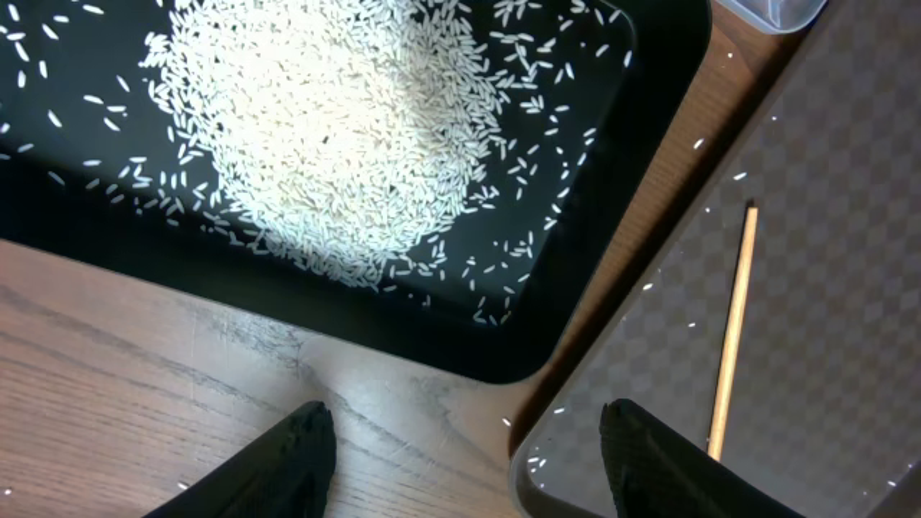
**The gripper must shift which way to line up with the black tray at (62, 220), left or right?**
Easy: left.

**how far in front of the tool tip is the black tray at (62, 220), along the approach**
Approx. 0.111 metres.

